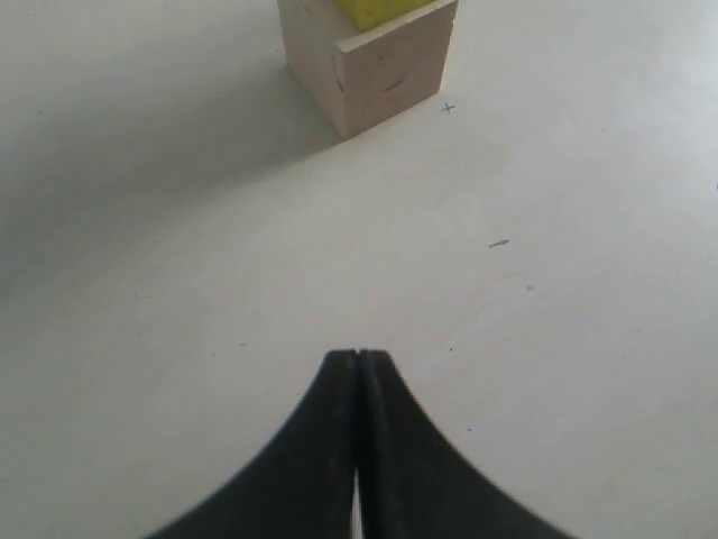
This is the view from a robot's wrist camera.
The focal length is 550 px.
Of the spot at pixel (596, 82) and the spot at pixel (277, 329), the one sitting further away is the spot at pixel (596, 82).
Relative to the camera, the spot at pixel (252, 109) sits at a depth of 381 millimeters.
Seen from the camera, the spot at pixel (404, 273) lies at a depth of 328 millimeters.
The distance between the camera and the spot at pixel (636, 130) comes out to 373 millimeters.
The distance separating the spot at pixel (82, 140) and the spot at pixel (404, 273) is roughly 231 millimeters.
